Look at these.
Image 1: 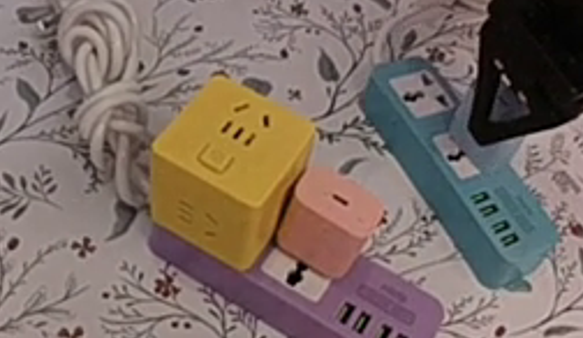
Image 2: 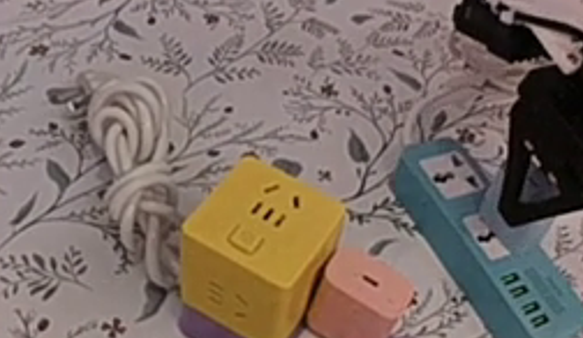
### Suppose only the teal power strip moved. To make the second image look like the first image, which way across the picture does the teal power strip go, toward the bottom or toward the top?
toward the top

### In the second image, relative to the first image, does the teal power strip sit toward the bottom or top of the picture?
bottom

